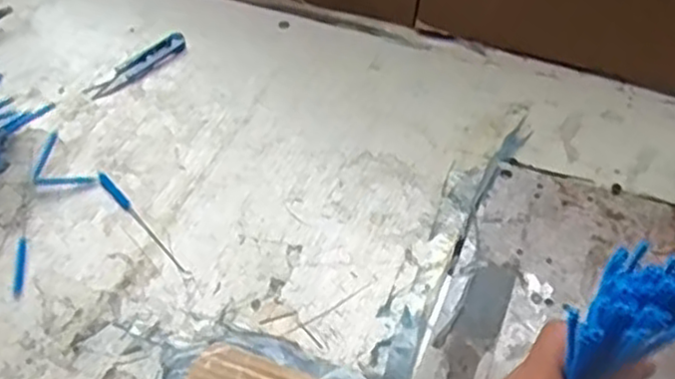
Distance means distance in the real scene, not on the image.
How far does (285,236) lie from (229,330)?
87 millimetres

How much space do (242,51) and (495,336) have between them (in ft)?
1.240

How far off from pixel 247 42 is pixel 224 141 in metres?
0.142

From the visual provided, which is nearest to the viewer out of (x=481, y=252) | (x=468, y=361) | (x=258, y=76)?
(x=468, y=361)

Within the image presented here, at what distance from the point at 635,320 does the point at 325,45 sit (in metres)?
0.448

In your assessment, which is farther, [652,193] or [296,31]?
[296,31]

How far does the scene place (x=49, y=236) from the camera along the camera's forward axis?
1.801 ft

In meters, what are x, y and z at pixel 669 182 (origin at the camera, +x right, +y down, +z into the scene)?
(0.263, -0.006, 0.576)

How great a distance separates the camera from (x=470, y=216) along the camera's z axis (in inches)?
21.54

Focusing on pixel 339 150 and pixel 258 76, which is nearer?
pixel 339 150

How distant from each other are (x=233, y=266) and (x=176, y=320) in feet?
0.182

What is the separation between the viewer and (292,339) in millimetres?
486

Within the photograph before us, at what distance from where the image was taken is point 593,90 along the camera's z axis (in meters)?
0.656

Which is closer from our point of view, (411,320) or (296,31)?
(411,320)

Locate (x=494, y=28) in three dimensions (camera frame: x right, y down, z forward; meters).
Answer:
(0.149, -0.153, 0.695)

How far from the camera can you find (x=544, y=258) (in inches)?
20.24

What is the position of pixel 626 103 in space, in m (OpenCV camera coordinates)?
(0.256, -0.076, 0.644)

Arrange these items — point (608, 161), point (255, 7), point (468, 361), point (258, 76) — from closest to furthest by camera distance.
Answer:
1. point (468, 361)
2. point (608, 161)
3. point (258, 76)
4. point (255, 7)

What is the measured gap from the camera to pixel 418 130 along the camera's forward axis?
24.40 inches

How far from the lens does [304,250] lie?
1.758ft

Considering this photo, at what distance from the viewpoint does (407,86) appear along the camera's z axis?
662 millimetres

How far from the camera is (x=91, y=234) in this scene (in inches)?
21.53

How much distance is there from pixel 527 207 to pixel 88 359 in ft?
1.070
